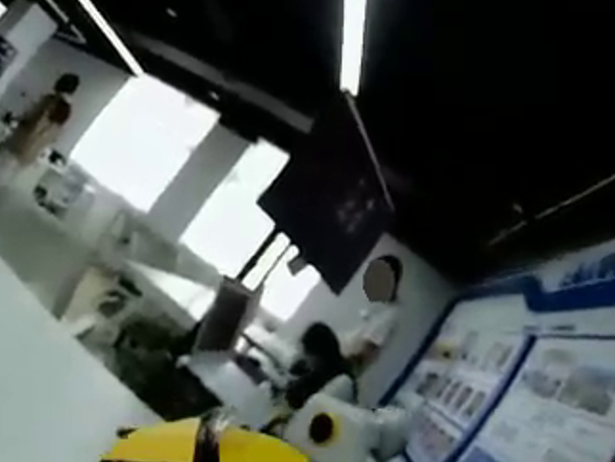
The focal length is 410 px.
Which one's further back, the spot at column 159, row 287 or the spot at column 73, row 10? the spot at column 73, row 10
distance camera the spot at column 56, row 12
[m] 4.35 m
I want to know how far the spot at column 190, row 235 is from the camera. [m] 4.73 m
Let me know the depth of the spot at column 451, row 298. [m] 4.56 m
